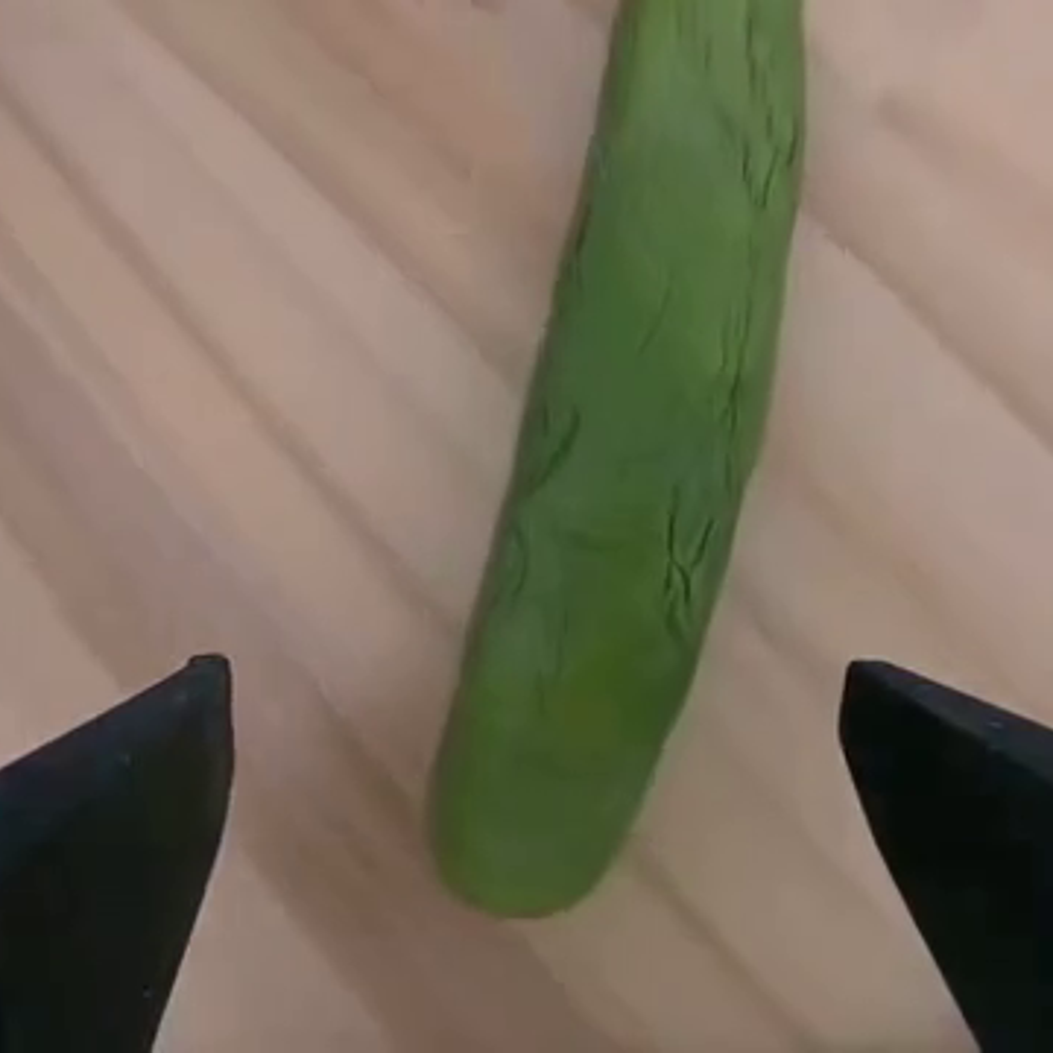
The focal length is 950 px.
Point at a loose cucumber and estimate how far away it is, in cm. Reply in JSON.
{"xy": [633, 466], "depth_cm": 13.6}
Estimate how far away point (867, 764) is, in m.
0.102
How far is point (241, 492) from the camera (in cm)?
17.1
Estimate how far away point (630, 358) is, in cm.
13.8
